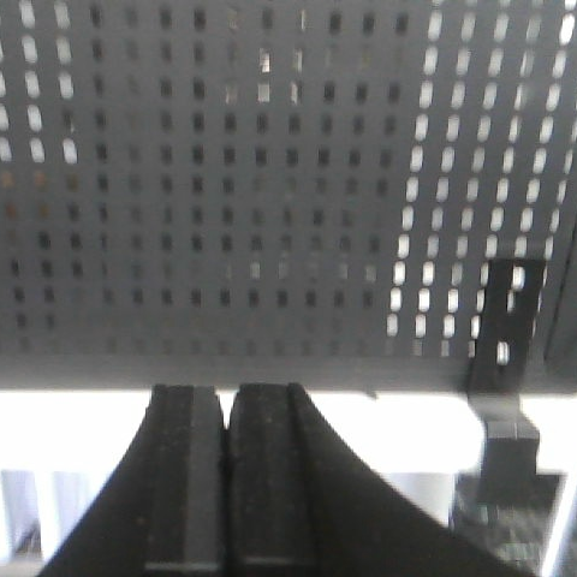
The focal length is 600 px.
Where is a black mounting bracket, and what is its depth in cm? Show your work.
Pixel: (513, 283)
Edges: (499, 504), (508, 258)
Size in the image = sqrt((508 - 499)^2 + (504 - 258)^2) = 246 px
Physical size ≈ 14.1 cm
Depth = focal length * physical size / size in the image = 600 * 14.1 / 246 = 34.4 cm
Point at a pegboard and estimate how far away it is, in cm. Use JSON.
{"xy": [247, 183], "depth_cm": 31.3}
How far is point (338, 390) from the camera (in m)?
0.36
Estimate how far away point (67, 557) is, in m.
0.06
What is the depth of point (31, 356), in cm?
34.5
